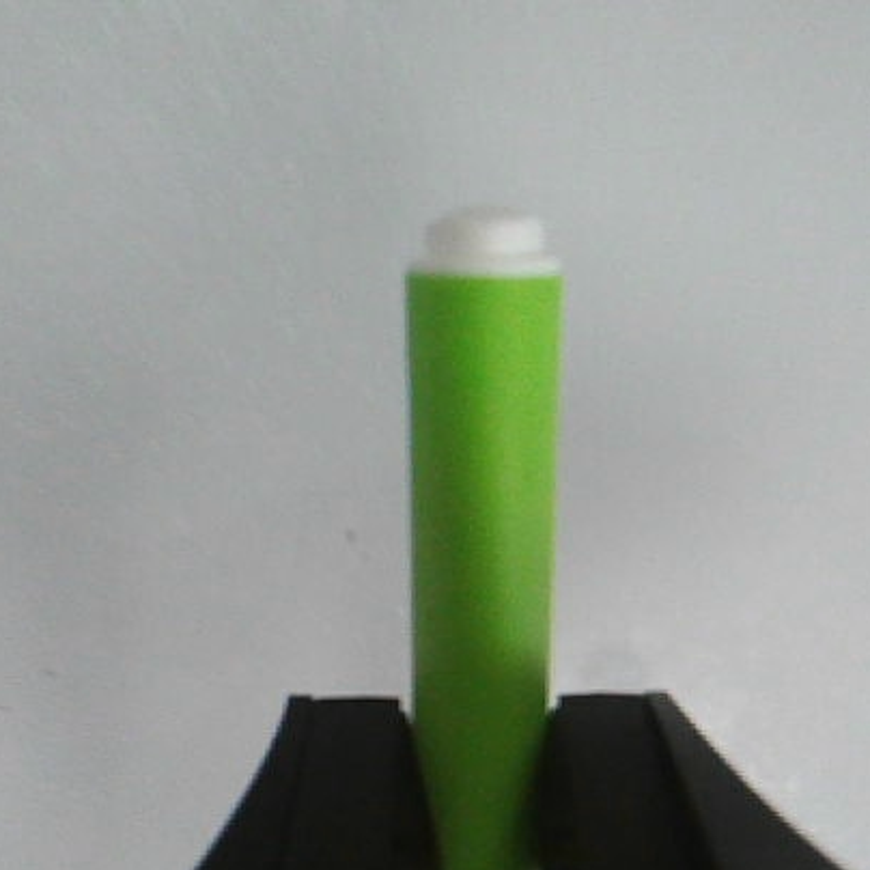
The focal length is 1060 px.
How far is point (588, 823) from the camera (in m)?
0.092
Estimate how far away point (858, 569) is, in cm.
19.1
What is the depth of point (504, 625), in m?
0.098
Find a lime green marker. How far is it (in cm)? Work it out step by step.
Pixel: (483, 584)
Edge pixels: (412, 623), (552, 623)
Span in the image = 552 - 412 = 140 px
Physical span ≈ 1.3 cm
Distance from the camera = focal length · physical span / span in the image = 1060 · 1.3 / 140 = 9.8 cm
